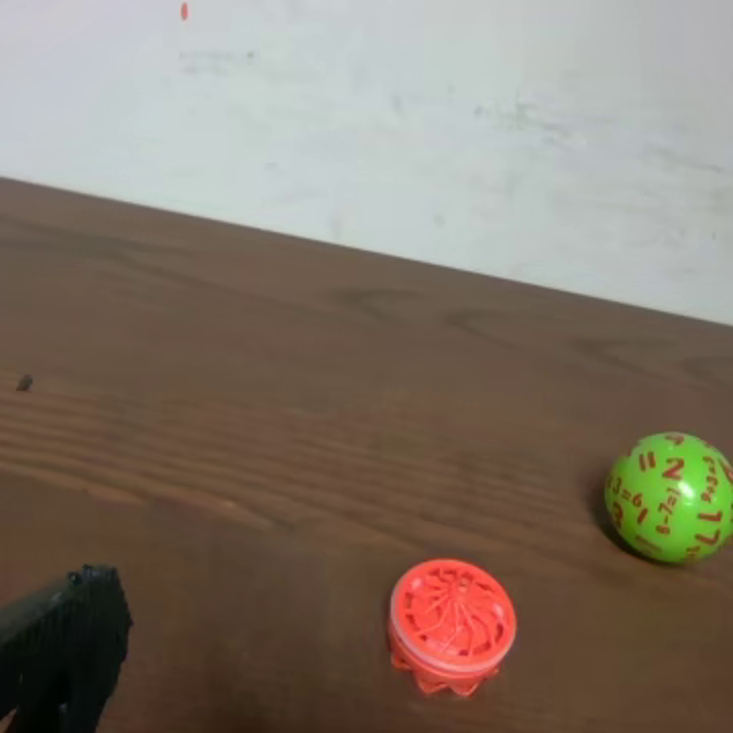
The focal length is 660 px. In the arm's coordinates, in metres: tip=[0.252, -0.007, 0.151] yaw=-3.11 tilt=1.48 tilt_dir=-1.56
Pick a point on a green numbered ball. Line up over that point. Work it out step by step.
Green numbered ball: pixel (674, 485)
Where the gripper would land: below the image
Error right in the image ≈ 0.146 m
Error up in the image ≈ 0.176 m
Image right, in the arm's axes = (cos(yaw), sin(yaw)) = (cos(-3.11), sin(-3.11)) = (-1.000, -0.032)
Image up, in the arm's axes = (-sin(yaw), cos(yaw)) = (0.032, -1.000)
Move = error right × image right + error up × image up = 0.146 × (-1.000, -0.032) + 0.176 × (0.032, -1.000) = (-0.140, -0.181) m
Goal = tip + move = (0.252, -0.007) + (-0.140, -0.181) = (0.112, -0.188) m
Length of the move = √((-0.140)² + (-0.181)²) = 0.229 m
Already lined up (within 0.02 m)? 0.229 ≥ 0.02, so no
